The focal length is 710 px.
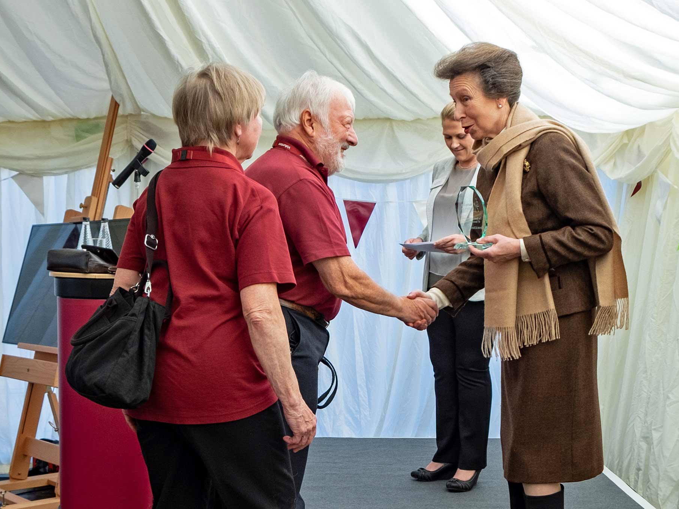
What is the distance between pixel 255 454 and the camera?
58.0 inches

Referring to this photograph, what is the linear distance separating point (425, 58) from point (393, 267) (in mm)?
1603

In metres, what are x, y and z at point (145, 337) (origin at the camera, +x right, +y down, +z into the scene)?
(-0.38, 0.16, 1.42)

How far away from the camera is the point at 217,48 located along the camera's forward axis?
335cm

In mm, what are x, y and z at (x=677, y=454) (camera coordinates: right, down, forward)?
(1429, 845, 2974)

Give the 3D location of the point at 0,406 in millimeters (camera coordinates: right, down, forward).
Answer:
(-2103, 945, 4460)

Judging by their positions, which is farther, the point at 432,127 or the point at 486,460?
the point at 432,127

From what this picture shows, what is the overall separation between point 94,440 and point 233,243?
1333 mm

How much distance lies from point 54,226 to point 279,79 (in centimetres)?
139

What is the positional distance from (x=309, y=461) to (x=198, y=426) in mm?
2792

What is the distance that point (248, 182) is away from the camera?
4.96ft

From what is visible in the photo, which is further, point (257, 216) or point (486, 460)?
point (486, 460)

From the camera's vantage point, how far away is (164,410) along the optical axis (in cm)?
145

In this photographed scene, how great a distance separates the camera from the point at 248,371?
1.48 metres

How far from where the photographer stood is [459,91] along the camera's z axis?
195 centimetres

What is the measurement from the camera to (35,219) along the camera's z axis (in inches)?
180

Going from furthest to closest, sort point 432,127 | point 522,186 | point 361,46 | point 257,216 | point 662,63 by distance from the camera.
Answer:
point 432,127 > point 361,46 > point 662,63 > point 522,186 > point 257,216

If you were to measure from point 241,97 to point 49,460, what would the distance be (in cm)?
254

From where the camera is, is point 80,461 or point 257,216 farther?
point 80,461

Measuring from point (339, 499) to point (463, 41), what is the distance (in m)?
2.17

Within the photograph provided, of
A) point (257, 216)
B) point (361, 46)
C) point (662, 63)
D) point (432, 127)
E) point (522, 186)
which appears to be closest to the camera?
point (257, 216)

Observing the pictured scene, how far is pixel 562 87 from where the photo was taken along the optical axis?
301 cm

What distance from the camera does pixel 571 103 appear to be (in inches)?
120
